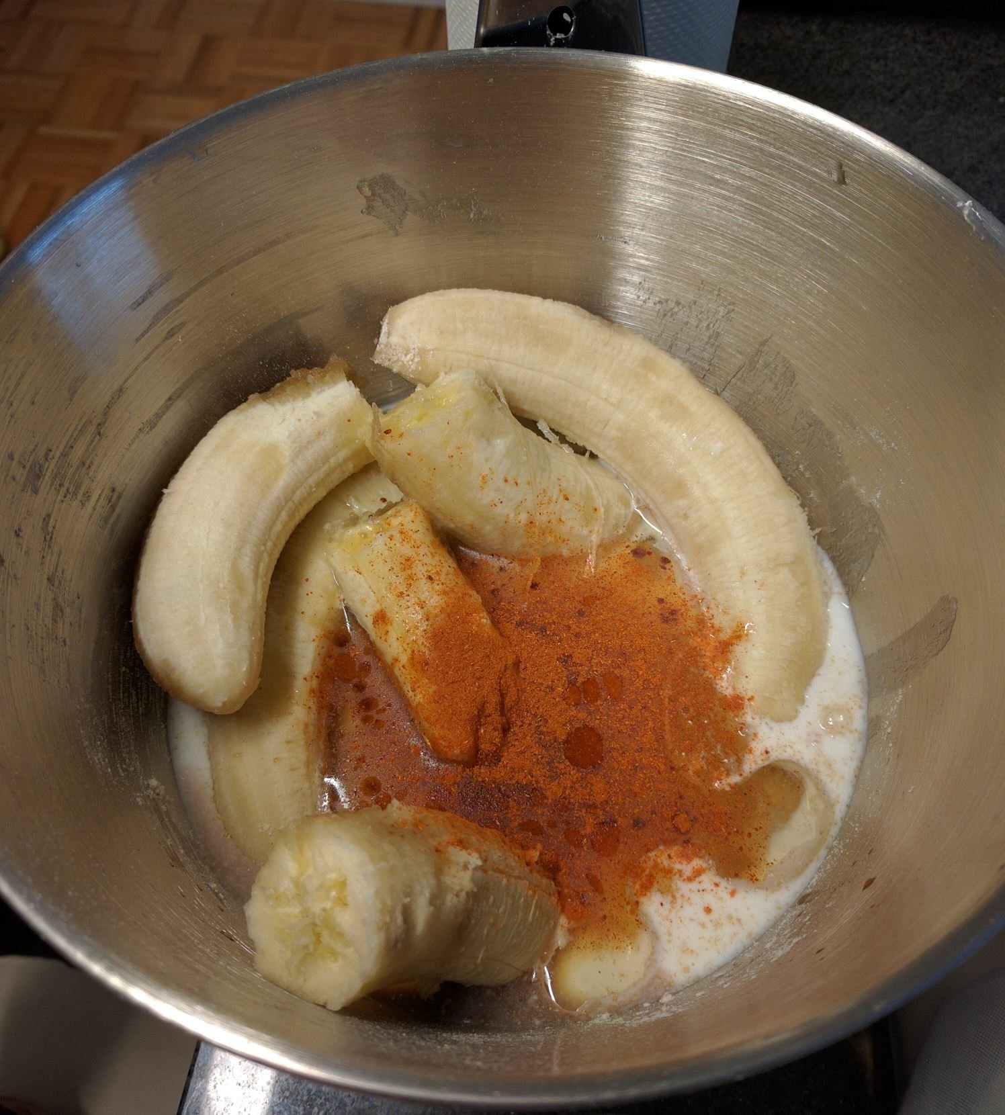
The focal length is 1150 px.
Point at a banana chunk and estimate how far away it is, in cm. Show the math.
Pixel: (648, 457)
Opposite edges: (444, 290), (825, 628)
Size in the image = sqrt((825 - 444)^2 + (628 - 290)^2) = 509 px
Physical size: about 12.5 cm
Depth = focal length * physical size / size in the image = 1150 * 12.5 / 509 = 28.2 cm
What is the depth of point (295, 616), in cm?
27.9
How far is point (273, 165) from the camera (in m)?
0.266
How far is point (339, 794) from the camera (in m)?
0.262
